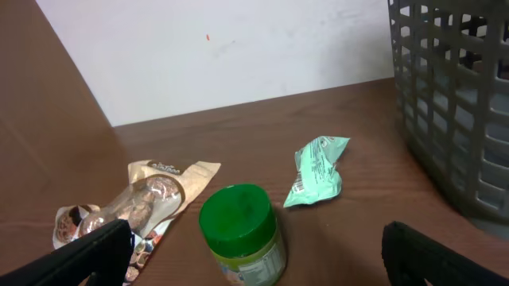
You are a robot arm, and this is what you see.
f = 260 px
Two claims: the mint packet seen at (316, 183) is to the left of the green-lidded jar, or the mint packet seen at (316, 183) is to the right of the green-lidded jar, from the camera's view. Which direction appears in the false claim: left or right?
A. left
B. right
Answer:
A
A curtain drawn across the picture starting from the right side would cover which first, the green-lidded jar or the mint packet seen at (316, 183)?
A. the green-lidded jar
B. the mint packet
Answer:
B
